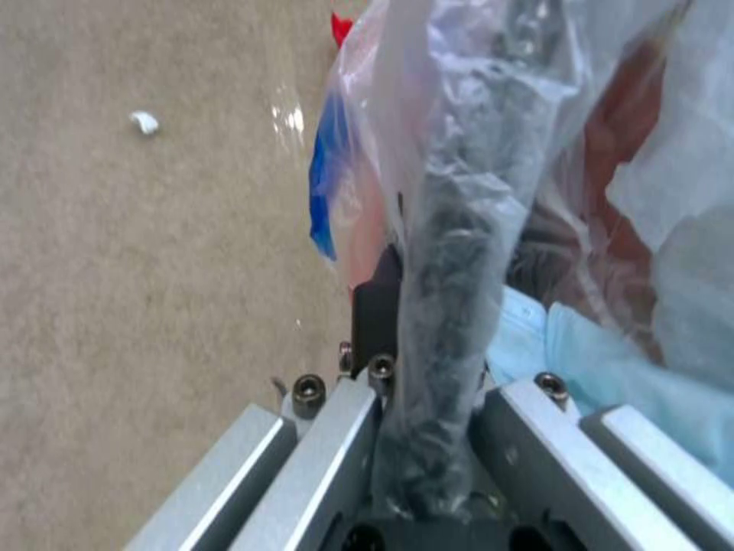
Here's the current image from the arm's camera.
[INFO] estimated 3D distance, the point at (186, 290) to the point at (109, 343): 0.099 metres
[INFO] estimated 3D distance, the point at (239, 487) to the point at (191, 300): 0.452 metres
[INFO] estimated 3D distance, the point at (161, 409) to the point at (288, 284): 0.187 metres
